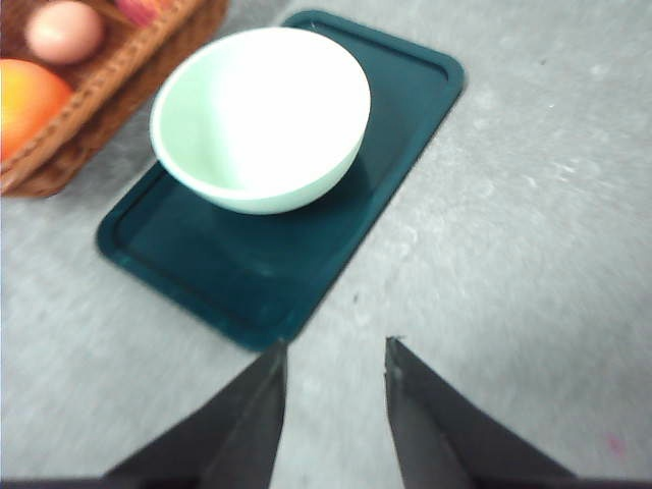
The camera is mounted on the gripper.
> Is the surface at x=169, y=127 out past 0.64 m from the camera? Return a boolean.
false
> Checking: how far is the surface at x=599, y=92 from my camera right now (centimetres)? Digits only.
34.2
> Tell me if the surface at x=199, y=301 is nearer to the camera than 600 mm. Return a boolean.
true
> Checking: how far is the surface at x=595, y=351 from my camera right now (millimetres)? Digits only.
263
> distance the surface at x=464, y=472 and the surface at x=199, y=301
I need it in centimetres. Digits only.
24.4
